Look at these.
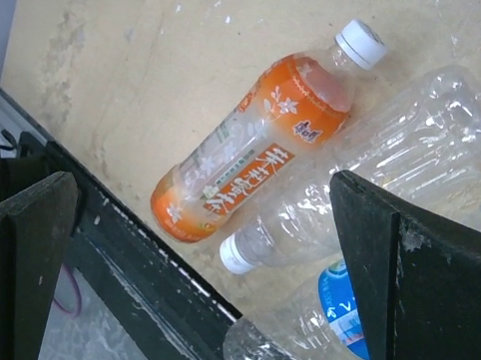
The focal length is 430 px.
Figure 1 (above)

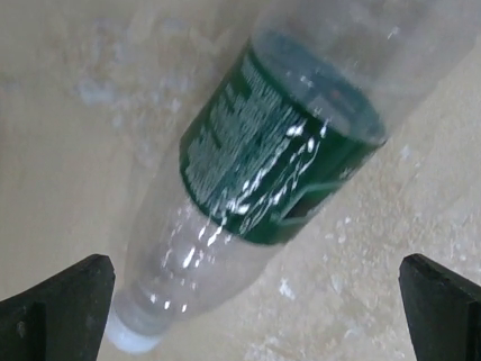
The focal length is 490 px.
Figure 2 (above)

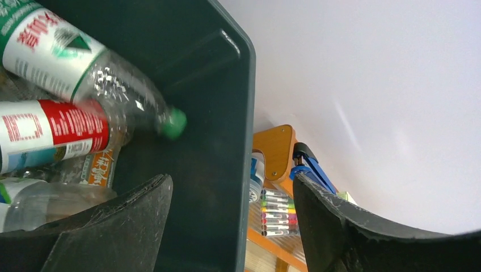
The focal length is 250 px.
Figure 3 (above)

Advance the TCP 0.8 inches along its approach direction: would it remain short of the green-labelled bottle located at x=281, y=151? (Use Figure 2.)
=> yep
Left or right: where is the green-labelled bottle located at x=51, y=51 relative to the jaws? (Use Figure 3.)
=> left
